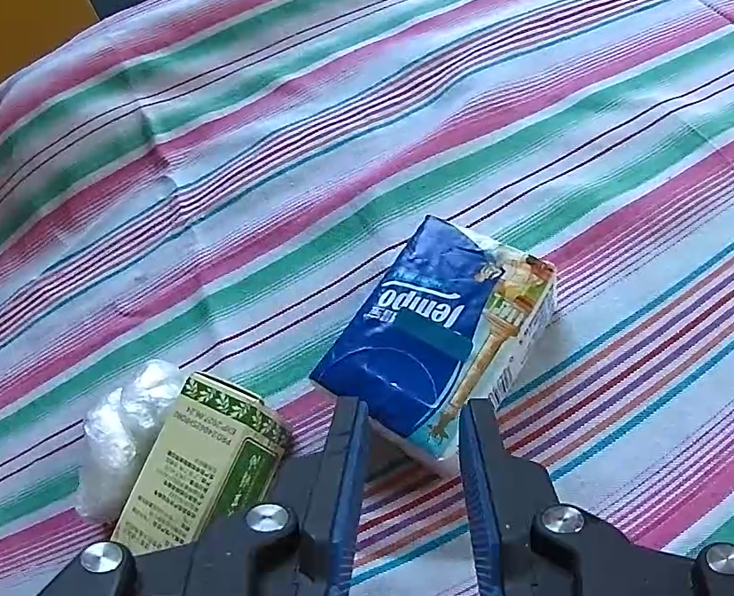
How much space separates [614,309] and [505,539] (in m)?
0.13

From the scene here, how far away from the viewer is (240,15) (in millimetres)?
313

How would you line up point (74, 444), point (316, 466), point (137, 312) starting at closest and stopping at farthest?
point (316, 466) → point (74, 444) → point (137, 312)

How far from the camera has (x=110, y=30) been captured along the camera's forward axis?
1.012 feet

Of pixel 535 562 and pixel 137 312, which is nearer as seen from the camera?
pixel 535 562

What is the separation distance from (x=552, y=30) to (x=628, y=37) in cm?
4.3

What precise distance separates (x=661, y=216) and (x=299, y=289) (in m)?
0.15

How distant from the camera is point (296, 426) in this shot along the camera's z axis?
0.20 meters

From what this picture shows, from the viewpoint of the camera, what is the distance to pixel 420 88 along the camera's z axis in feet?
0.88

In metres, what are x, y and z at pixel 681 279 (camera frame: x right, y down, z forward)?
(0.116, -0.006, 0.179)

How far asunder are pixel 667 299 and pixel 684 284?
0.033 feet

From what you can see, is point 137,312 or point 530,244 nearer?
point 530,244

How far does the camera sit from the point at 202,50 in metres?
0.31

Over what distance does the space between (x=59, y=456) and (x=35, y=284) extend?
11.0cm

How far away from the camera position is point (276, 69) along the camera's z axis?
1.001 feet

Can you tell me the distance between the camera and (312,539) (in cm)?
7.6

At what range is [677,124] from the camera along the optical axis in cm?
21.2

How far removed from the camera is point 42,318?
0.857 ft

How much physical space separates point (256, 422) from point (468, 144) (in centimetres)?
15.3

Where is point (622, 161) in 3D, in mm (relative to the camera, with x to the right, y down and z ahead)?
(110, -58, 212)

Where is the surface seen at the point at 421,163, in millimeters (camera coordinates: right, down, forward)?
(24, -60, 239)

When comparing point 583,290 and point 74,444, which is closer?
point 583,290

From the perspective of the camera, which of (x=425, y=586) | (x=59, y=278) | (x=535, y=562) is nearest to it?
(x=535, y=562)
